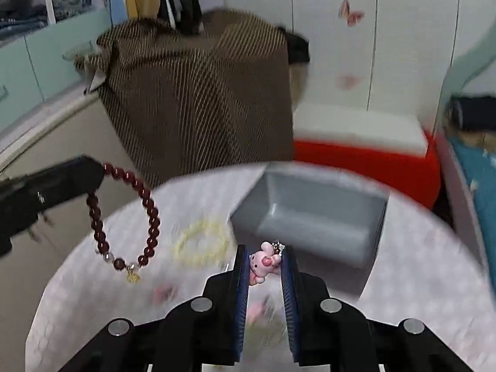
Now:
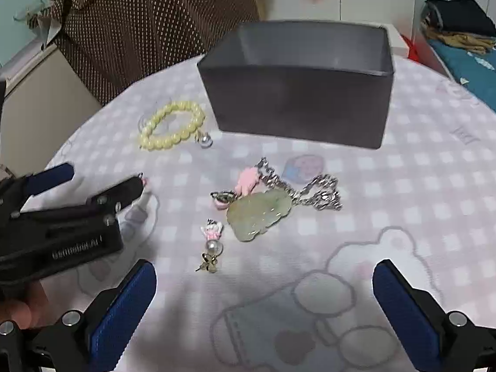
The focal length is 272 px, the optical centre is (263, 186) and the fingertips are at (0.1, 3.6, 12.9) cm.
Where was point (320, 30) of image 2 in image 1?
[336, 192]
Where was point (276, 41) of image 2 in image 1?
[298, 195]
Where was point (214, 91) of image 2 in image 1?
[239, 239]
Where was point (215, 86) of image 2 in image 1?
[239, 234]
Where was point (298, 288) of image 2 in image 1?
out of view
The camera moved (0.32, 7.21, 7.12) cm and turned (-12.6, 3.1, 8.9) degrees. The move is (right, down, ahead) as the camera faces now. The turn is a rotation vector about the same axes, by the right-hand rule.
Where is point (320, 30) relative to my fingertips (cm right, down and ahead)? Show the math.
In image 1: (336, 192)
Lens distortion: too large to triangulate
Depth ≈ 21.4 cm
Right of the camera ≈ 5.2 cm
Down from the camera ≈ -14.2 cm
Offset = (right, down, depth) − fingertips = (5.2, -14.2, 21.4) − (0.1, 3.6, 12.9) = (5.1, -17.8, 8.5) cm
Is that point where the fingertips would close? no
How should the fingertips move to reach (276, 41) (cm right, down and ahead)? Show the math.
In image 1: (298, 195)
Lens distortion: too large to triangulate
Depth ≈ 23.9 cm
Right of the camera ≈ 1.2 cm
Down from the camera ≈ -14.2 cm
Offset = (right, down, depth) − fingertips = (1.2, -14.2, 23.9) − (0.1, 3.6, 12.9) = (1.1, -17.8, 11.0) cm
Is that point where the fingertips would close? no
